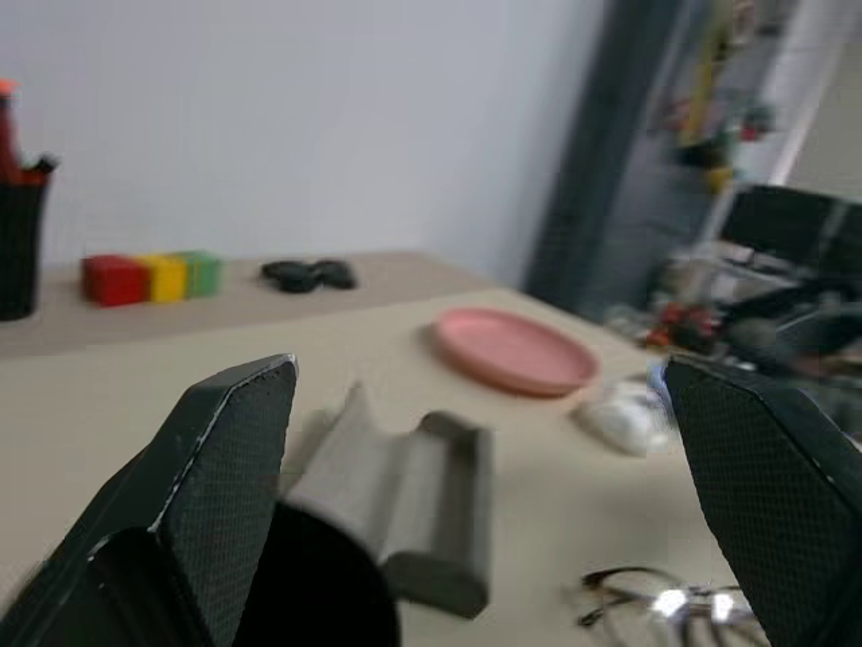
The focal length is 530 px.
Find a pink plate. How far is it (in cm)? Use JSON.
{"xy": [504, 349], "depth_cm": 64.3}
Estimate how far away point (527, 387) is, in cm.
53.5
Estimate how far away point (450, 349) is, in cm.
56.6
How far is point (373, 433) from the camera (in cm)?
40.4
